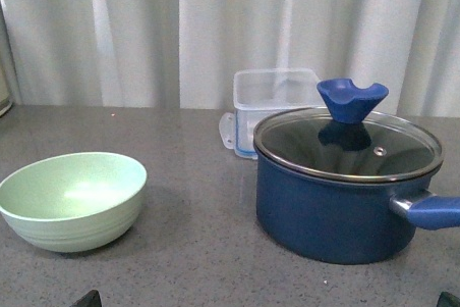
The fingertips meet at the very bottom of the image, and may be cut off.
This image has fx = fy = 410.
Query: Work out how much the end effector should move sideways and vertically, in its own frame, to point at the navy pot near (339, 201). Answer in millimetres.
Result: Right by 80 millimeters / down by 84 millimeters
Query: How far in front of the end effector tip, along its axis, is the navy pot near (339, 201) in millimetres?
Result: 205 millimeters
